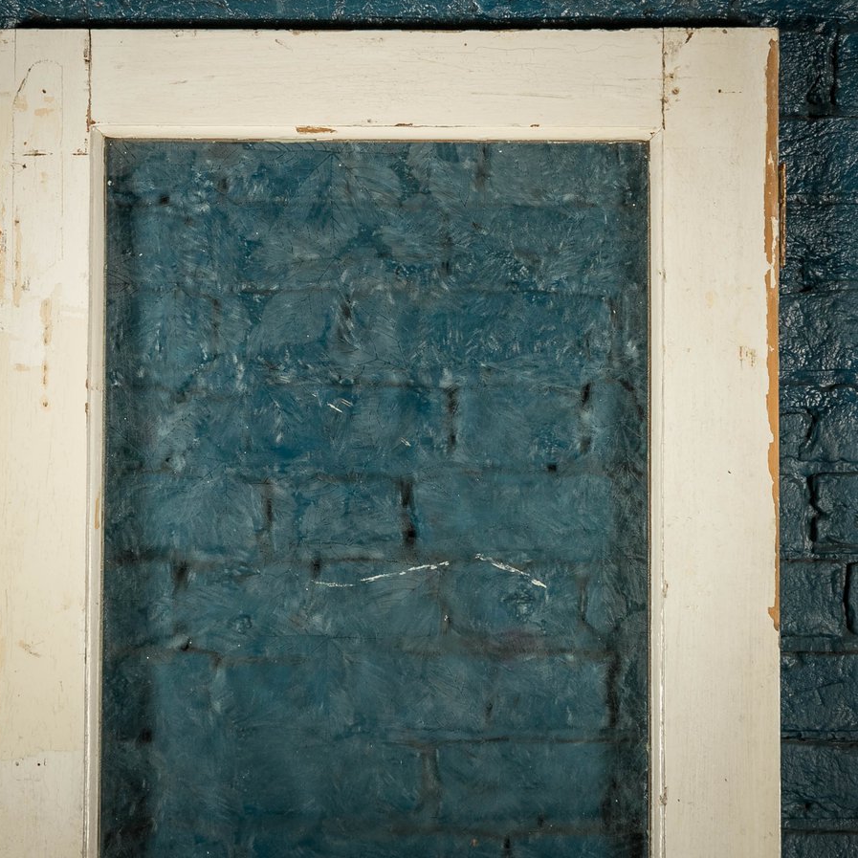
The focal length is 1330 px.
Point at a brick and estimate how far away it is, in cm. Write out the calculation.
Location: (303, 604)
Opposite edges: (173, 611), (435, 600)
Size in the image = √((435 − 173)² + (611 − 600)²) = 262 px
Real size ≈ 21.9 cm
Depth = focal length × real size ÷ size in the image = 1330 × 21.9 ÷ 262 = 111.2 cm
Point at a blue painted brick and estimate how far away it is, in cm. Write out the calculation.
Location: (473, 694)
Opposite edges: (340, 693), (605, 698)
Size in the image = √((605 − 340)² + (698 − 693)²) = 265 px
Real size ≈ 22.1 cm
Depth = focal length × real size ÷ size in the image = 1330 × 22.1 ÷ 265 = 110.9 cm
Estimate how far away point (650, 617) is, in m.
1.098
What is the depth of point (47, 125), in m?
1.095
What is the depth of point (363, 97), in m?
1.098
